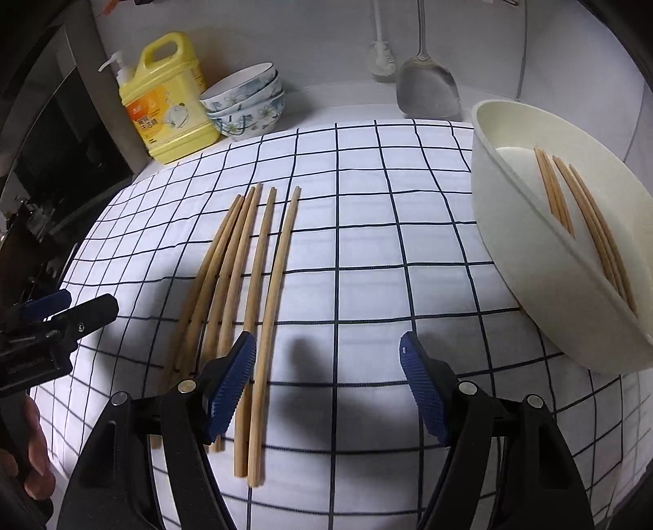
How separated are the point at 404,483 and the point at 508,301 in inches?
5.25

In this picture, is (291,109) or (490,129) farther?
(291,109)

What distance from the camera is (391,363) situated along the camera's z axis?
0.438 feet

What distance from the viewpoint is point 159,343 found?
0.157 m

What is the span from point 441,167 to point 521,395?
0.720ft

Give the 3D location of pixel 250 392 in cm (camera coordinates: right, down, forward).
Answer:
(-4.6, 6.8, 13.4)

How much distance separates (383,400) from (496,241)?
123 mm

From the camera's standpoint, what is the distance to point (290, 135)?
0.269 meters

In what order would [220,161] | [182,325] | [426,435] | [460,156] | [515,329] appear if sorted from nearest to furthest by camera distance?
[426,435] → [515,329] → [182,325] → [460,156] → [220,161]

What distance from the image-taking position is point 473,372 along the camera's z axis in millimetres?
121

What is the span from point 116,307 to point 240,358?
0.105m

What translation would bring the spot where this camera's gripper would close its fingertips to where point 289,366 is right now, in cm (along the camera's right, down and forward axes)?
(-2.3, 1.6, 1.2)

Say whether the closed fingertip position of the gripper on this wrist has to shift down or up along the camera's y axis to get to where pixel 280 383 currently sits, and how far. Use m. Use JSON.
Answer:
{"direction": "down", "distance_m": 0.025}

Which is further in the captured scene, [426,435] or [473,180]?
[473,180]

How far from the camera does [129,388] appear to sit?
0.138 meters

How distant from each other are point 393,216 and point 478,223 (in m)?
0.070

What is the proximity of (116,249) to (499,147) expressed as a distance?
470 mm

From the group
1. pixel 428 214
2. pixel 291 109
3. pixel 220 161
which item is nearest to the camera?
pixel 428 214

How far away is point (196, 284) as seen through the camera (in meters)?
0.180

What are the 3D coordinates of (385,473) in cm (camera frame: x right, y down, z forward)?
(3.1, 10.2, 10.0)

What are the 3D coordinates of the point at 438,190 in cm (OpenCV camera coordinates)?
(10.1, -8.0, 20.2)

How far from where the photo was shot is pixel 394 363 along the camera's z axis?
0.437 ft

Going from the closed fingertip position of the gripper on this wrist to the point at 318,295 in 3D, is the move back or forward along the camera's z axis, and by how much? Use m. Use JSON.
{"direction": "forward", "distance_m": 0.034}

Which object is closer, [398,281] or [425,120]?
[398,281]

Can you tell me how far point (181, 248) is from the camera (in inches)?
8.21

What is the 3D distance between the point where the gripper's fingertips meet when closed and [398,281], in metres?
0.065

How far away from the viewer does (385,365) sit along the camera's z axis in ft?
0.438
